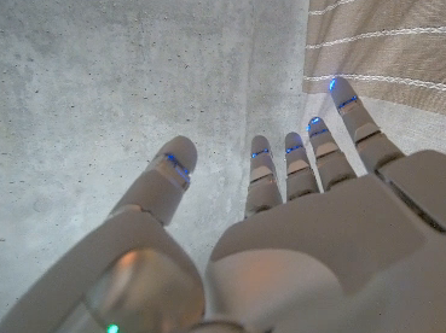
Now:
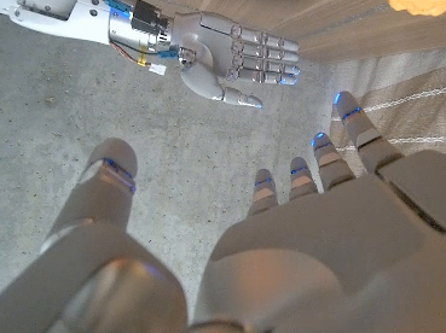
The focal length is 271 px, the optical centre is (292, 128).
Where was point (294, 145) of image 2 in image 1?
[270, 43]
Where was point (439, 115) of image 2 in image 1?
[416, 4]
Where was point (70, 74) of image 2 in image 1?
out of view
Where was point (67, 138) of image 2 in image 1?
[12, 35]
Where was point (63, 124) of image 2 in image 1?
[3, 19]
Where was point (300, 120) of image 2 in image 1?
[275, 14]
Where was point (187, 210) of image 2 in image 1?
[164, 110]
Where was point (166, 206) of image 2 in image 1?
[141, 107]
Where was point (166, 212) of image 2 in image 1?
[142, 113]
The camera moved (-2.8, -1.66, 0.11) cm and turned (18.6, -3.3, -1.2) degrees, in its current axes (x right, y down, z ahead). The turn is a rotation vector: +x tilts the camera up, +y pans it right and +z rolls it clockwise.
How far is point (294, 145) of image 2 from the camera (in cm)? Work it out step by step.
Same point in image 1: (270, 43)
Lens distortion: small, but non-square pixels can throw off triangulation
Estimated depth: about 96.6 cm
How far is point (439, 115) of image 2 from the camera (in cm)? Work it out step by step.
Same point in image 1: (416, 4)
Lens distortion: small, but non-square pixels can throw off triangulation
Estimated depth: about 62.0 cm
